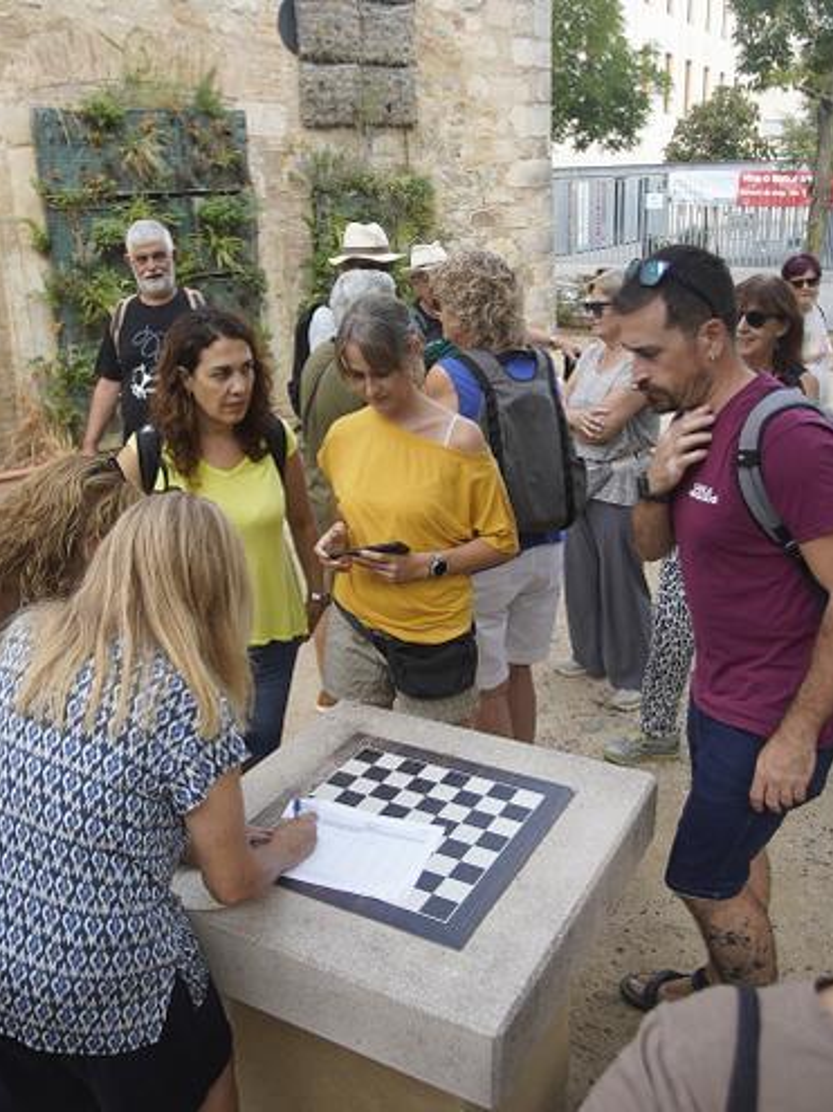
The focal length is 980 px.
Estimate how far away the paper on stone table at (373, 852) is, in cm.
195.1
